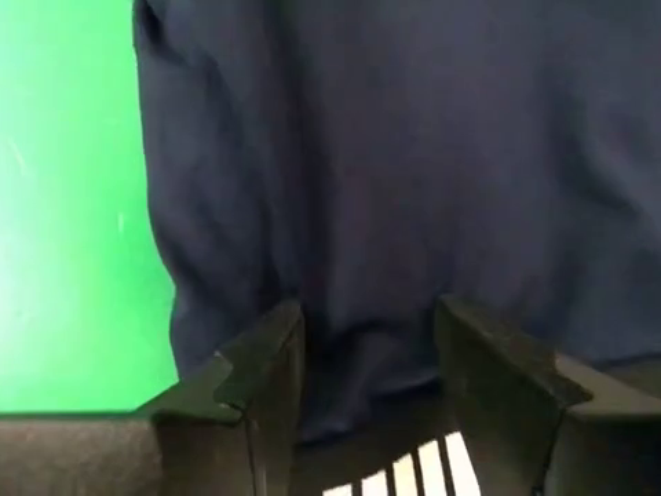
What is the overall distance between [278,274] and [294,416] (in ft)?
0.108

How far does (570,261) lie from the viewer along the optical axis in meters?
0.121

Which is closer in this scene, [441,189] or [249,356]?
[249,356]

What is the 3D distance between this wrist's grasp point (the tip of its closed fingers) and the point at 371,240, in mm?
21

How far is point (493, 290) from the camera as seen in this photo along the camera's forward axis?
11.9cm

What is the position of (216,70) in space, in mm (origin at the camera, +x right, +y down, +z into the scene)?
(-25, -39, 97)

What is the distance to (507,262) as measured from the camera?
118mm

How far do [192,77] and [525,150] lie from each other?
8.3 cm

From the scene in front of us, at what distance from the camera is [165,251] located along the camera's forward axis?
102 mm

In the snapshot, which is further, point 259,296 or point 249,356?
point 259,296

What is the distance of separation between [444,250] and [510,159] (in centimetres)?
2.9

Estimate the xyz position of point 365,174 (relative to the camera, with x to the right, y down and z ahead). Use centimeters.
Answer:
(0.8, -1.8, 10.7)

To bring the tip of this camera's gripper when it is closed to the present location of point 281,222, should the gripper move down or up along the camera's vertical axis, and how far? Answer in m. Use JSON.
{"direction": "up", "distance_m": 0.025}

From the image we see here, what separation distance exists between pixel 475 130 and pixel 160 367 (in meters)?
0.099

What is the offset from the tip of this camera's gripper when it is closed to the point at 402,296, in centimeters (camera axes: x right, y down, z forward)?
(1.0, -0.6, 0.5)

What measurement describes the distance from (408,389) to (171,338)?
0.063 m

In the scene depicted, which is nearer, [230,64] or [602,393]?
[602,393]

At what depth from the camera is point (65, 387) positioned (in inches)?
4.40

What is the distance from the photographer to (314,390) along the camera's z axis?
4.53 inches

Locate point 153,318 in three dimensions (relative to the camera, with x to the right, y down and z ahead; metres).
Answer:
(-0.044, 0.017, 0.109)

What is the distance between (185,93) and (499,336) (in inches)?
3.19

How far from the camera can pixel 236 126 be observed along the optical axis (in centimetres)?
10.0

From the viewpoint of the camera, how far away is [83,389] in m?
0.112

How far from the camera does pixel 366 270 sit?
110 mm

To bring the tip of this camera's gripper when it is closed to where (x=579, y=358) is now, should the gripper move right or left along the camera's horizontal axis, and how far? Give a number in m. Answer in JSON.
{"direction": "right", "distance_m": 0.060}
